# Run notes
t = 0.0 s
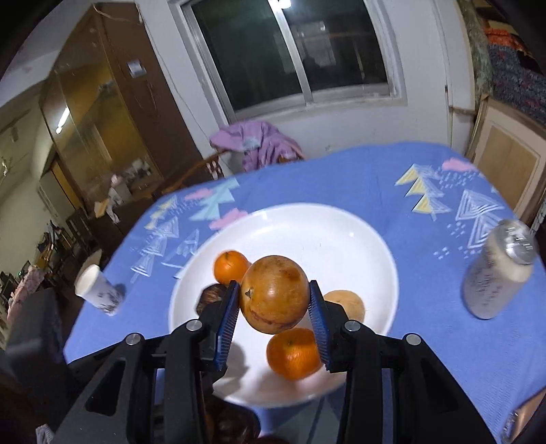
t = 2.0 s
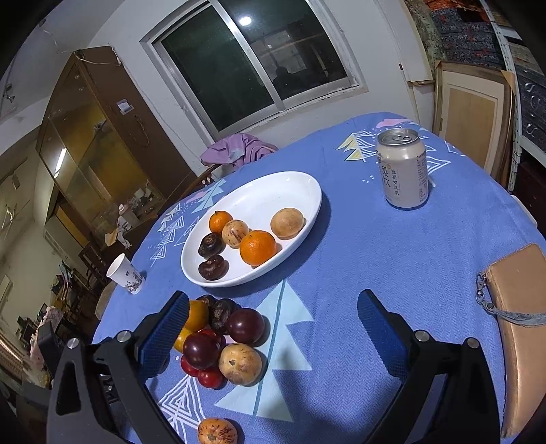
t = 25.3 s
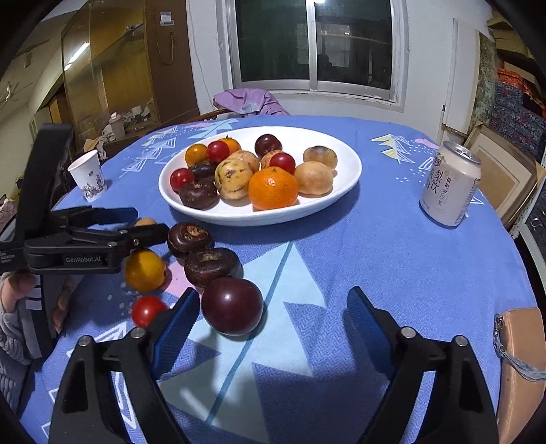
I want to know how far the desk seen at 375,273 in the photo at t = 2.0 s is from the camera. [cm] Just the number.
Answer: 19.8
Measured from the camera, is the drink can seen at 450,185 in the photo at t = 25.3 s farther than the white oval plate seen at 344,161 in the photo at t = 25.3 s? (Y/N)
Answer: N
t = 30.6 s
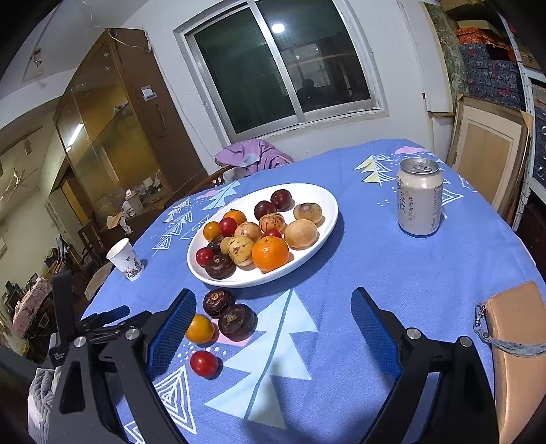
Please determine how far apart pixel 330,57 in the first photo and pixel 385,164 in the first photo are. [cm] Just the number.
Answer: 103.4
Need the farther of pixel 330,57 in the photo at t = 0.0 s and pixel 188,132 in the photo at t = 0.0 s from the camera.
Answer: pixel 188,132 in the photo at t = 0.0 s
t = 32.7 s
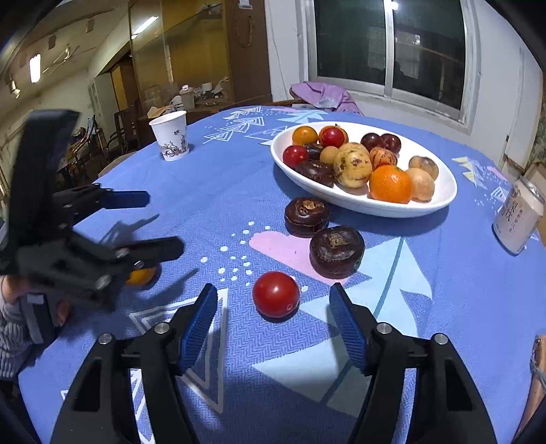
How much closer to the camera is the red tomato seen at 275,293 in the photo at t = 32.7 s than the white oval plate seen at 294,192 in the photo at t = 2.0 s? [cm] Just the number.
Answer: 23.7
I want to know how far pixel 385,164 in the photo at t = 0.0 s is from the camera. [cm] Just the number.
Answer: 35.7
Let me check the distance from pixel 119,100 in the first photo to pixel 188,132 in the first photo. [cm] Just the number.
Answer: 57.1
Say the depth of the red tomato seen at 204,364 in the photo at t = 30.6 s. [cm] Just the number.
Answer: 17.6
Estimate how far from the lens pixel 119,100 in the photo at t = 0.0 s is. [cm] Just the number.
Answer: 71.4
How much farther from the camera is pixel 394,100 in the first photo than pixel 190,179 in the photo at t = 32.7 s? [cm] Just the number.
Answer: 60.1
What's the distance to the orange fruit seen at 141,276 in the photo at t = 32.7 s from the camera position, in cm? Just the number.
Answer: 14.7
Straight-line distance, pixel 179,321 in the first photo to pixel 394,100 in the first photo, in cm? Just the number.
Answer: 136.0
